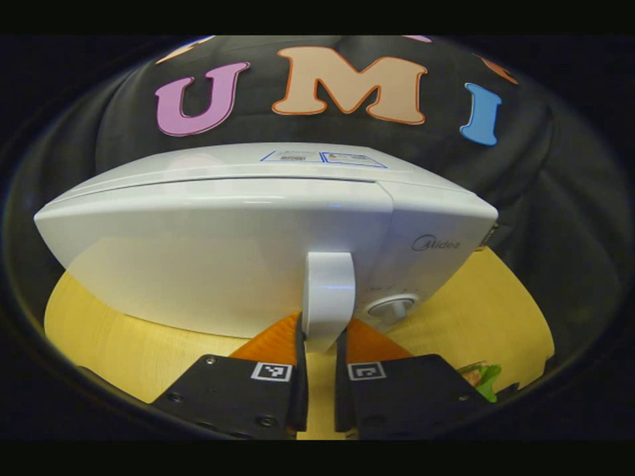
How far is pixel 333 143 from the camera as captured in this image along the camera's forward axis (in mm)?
428

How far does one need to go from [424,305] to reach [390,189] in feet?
0.885

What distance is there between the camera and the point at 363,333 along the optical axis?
0.354 feet

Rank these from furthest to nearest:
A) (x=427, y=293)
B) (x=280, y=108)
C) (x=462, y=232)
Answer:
(x=280, y=108) > (x=427, y=293) > (x=462, y=232)

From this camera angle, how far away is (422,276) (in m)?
0.126

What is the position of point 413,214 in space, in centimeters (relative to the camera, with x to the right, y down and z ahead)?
(4.5, -1.3, 9.1)

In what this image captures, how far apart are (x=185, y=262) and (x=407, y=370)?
0.132 m

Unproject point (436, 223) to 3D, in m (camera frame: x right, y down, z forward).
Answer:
(0.060, -0.008, 0.095)

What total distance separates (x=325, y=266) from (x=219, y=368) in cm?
7.3

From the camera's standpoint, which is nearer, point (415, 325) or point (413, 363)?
point (413, 363)

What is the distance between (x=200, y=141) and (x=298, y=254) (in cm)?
52.3

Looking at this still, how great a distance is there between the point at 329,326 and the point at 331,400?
161 mm

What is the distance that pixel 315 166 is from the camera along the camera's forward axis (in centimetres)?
12.5

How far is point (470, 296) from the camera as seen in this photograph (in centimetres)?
28.9

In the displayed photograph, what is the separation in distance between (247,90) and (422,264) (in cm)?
50.6

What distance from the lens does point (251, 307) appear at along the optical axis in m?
0.145

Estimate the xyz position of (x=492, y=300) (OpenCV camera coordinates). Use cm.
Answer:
(32.5, 13.0, 27.4)

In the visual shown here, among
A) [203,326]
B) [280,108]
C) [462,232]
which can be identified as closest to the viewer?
[462,232]

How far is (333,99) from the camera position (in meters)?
0.356

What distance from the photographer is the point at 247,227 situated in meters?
0.092

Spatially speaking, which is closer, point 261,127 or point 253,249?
point 253,249

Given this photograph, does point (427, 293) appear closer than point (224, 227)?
No

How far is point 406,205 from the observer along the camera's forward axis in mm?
89
